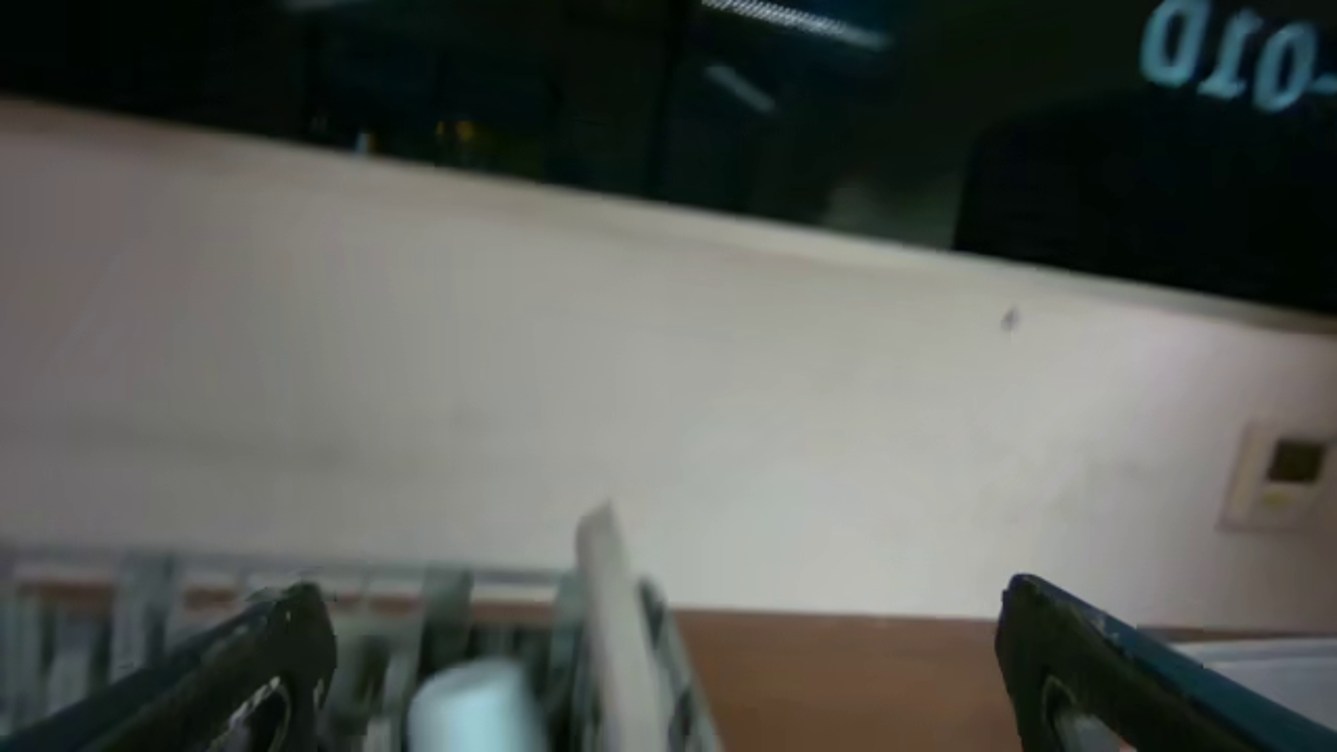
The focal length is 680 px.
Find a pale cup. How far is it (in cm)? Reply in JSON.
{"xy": [483, 711], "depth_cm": 31.8}
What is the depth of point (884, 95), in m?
0.622
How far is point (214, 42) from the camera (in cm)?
52.2
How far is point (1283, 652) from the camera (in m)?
0.537
